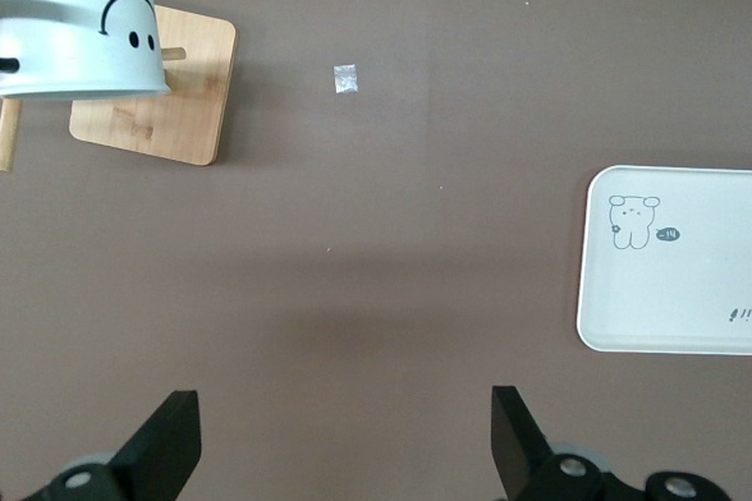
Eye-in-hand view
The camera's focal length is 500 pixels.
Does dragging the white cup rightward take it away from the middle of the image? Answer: no
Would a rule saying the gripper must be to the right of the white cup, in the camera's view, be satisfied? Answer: yes
